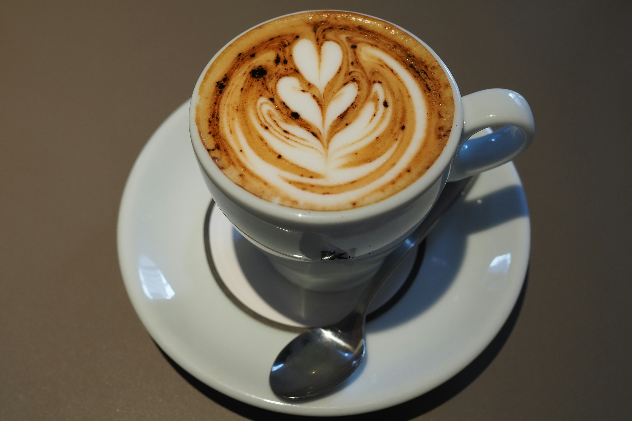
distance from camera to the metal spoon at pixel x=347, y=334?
239 millimeters
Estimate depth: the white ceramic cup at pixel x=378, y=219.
194 millimeters
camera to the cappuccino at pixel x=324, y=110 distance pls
213 millimeters
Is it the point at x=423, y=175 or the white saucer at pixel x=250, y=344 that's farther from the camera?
the white saucer at pixel x=250, y=344
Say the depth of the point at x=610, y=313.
266 millimeters
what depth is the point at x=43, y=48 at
346 millimeters
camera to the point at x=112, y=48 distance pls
345 millimeters
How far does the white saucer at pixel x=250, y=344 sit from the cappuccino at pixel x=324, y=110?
90 millimeters
